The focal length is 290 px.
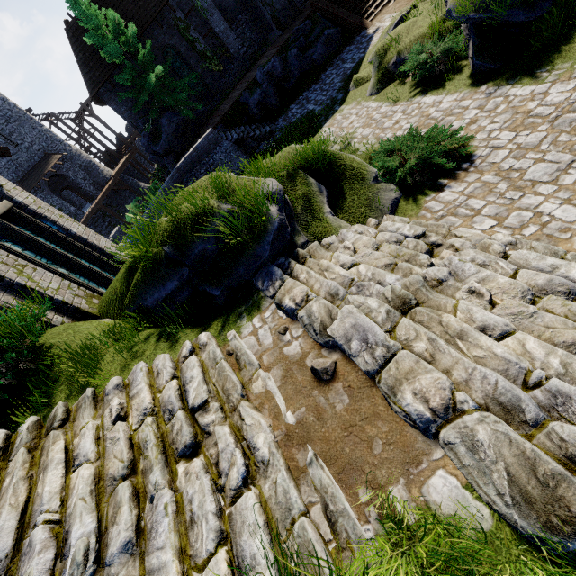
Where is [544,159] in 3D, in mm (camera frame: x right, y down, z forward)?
(4565, -2279, 5117)

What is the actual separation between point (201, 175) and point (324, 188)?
12.3 meters

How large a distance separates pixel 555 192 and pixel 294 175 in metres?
4.92

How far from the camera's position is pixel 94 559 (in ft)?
8.36

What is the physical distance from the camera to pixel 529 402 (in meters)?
2.33

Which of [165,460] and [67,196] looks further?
[67,196]

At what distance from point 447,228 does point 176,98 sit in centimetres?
2092

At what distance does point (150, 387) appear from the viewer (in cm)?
420

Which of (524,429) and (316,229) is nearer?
(524,429)

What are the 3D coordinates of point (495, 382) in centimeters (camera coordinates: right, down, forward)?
(182, 83, 253)

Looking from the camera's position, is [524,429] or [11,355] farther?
[11,355]

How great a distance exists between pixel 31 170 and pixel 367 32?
1275 inches

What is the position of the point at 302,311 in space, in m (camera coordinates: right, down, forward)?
(0.22, 0.35, 4.19)

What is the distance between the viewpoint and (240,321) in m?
4.93

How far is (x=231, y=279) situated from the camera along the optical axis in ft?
17.9

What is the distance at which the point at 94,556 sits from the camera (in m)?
2.56

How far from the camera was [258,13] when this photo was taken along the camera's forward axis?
68.0 ft

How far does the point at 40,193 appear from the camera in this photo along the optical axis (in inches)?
1136

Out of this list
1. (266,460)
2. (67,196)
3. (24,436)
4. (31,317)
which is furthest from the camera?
(67,196)

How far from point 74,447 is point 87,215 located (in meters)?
32.4

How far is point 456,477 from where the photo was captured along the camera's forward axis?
2.26m

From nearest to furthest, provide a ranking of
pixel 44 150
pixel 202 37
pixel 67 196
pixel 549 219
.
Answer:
1. pixel 549 219
2. pixel 202 37
3. pixel 44 150
4. pixel 67 196

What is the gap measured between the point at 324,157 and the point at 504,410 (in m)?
6.54
